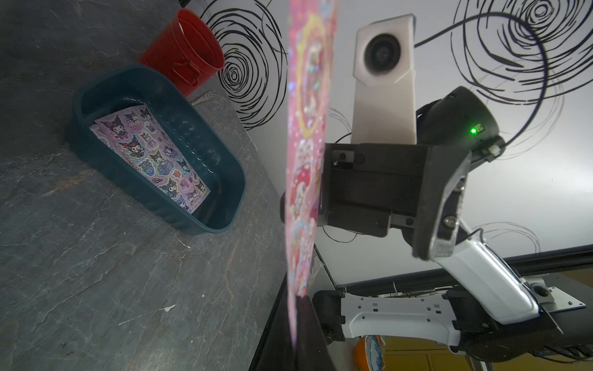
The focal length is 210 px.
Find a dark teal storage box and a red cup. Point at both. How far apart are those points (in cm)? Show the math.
Dark teal storage box: pixel (136, 85), depth ≈ 31.5 cm
Red cup: pixel (184, 53), depth ≈ 33.2 cm
Offset in the image plane ≈ 8.5 cm
Depth offset = 33.2 - 31.5 = 1.7 cm
Distance = √(offset in the image plane² + depth offset²) = √(8.5² + 1.7²) = 8.7 cm
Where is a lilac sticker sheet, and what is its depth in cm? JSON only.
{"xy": [128, 130], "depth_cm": 30.6}
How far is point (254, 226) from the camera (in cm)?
50.7
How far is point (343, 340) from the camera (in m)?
0.413
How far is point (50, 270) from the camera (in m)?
0.208
